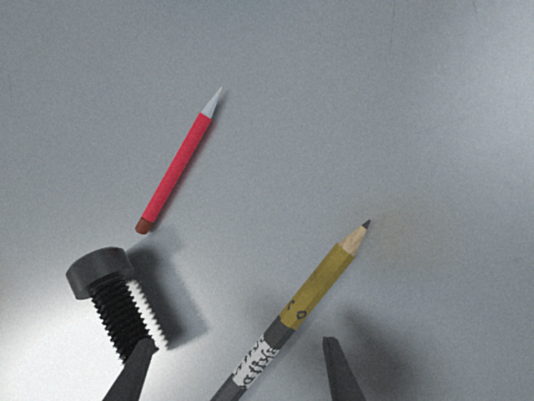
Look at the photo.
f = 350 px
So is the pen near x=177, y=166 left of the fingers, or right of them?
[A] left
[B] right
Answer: [A] left
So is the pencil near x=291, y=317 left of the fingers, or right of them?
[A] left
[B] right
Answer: [B] right
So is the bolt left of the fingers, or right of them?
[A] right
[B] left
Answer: [B] left
